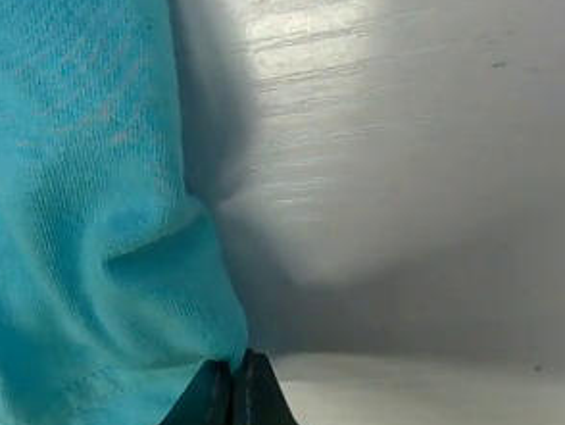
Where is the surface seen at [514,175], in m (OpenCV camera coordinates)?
(0.035, -0.005, 0.115)

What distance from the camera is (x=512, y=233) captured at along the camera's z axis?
12.1 cm

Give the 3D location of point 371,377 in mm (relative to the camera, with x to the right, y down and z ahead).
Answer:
(18, 33, 150)

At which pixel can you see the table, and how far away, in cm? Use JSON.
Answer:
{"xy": [550, 97], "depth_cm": 10.7}

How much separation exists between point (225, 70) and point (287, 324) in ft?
0.17

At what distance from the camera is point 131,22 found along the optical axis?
4.50 inches

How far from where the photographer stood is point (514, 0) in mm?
101

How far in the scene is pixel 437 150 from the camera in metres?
0.12

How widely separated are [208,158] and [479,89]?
0.155ft

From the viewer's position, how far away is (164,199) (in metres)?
0.13

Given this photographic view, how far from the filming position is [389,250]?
0.430 feet

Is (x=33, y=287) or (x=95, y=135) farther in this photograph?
(x=33, y=287)

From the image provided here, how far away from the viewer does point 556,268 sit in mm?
122

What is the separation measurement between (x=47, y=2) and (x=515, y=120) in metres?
0.07

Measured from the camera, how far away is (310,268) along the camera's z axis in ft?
0.46

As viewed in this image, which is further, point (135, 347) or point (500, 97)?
point (135, 347)

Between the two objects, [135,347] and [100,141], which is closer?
[100,141]

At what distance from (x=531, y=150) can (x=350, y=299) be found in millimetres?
44
